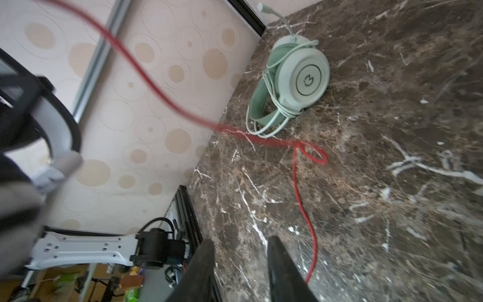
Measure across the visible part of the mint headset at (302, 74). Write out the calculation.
Physical span ≈ 14.8 cm
Edges: (264, 70), (329, 77)
Span in the image = sqrt((329 - 264)^2 + (77 - 70)^2) = 65 px
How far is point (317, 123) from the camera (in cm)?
32.9
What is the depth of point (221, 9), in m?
0.638
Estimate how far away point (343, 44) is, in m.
0.348
